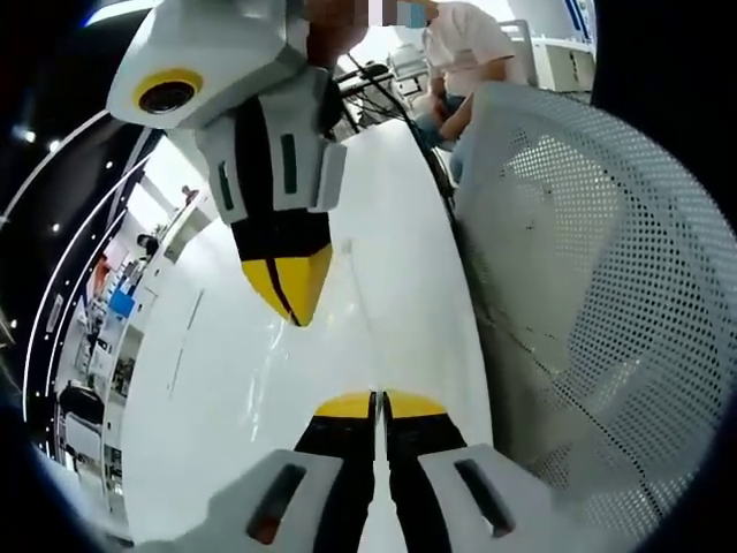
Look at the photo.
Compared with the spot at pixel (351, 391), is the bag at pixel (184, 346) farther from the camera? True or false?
true
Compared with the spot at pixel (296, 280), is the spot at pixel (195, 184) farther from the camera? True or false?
true
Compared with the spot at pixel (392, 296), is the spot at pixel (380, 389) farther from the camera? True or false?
false
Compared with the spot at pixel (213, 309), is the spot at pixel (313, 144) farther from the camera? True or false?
false
